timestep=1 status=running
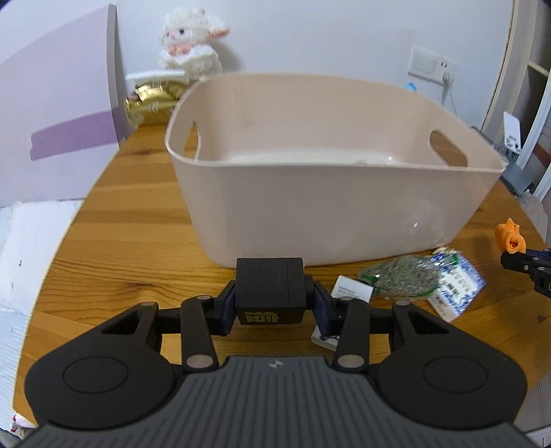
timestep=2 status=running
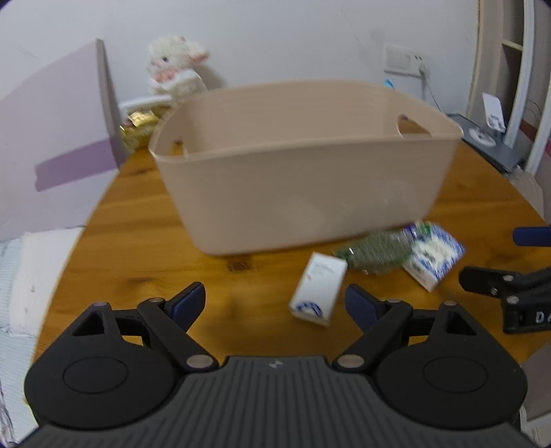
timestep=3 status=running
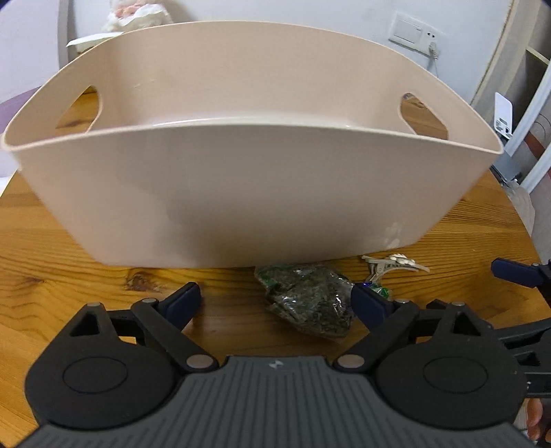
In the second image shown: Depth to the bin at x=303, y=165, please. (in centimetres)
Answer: 17.5
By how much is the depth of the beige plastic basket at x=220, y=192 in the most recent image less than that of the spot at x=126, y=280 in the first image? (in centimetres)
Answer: 10.8
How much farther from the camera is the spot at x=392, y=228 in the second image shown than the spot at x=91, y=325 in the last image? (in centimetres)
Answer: 18.4
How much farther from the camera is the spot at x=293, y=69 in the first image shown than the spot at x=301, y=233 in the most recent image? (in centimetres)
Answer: 43.7
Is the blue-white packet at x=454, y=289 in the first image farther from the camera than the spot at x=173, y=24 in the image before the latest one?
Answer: no
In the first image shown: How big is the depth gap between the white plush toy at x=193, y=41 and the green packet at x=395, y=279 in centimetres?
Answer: 22.7
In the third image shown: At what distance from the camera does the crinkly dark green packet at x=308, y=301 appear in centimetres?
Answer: 14.4
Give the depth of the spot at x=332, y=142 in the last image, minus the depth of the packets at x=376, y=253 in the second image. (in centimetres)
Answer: -12.6
